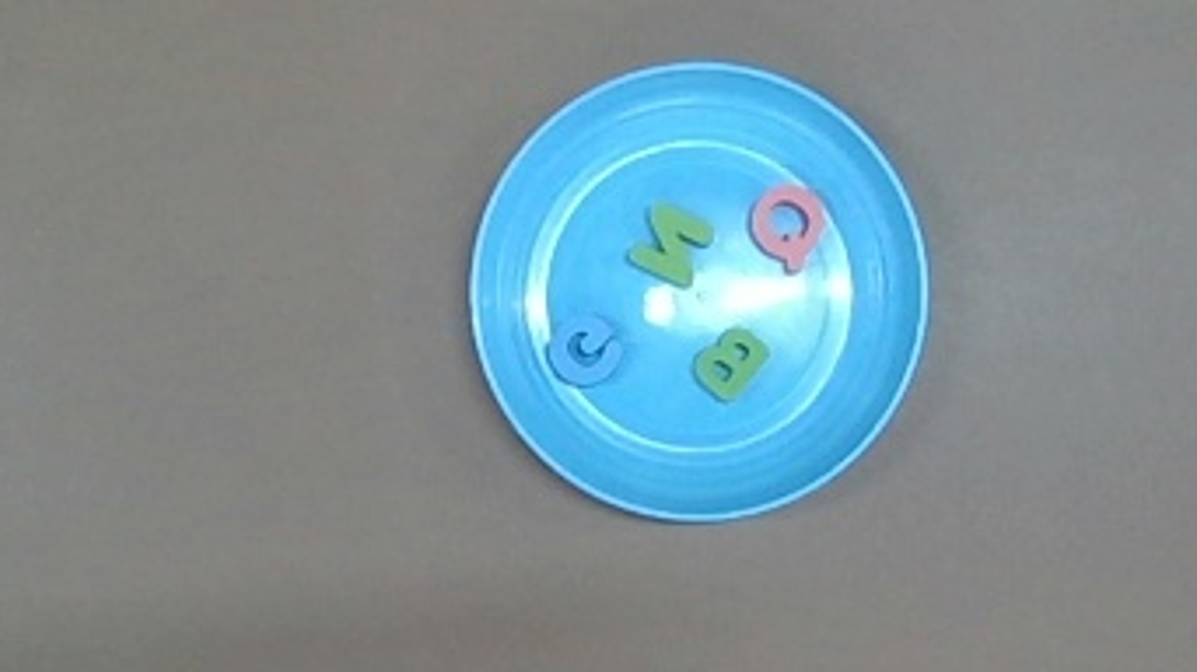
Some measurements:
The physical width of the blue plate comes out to 20 centimetres.
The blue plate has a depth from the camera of 61 centimetres.
